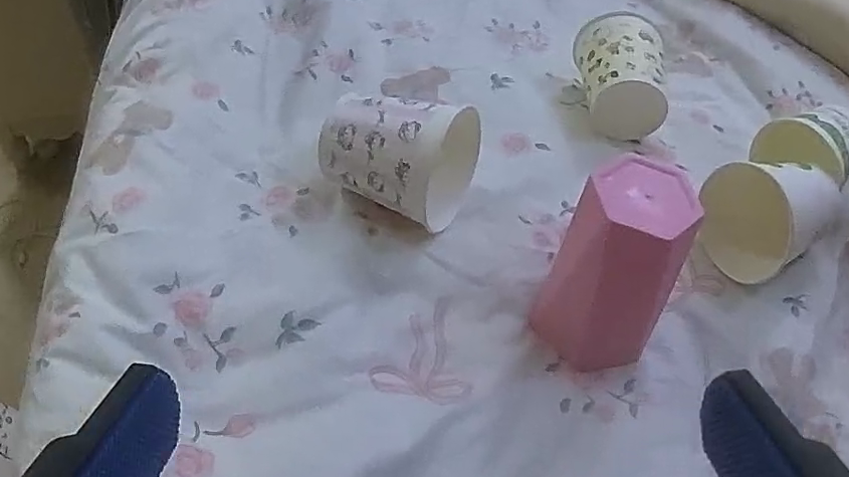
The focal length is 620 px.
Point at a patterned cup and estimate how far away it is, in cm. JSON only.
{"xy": [403, 156], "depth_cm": 31.1}
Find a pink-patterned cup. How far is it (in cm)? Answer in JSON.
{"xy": [626, 246], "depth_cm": 24.7}
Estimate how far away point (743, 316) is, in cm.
32.1
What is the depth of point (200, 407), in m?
0.262
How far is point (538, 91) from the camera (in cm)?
44.9
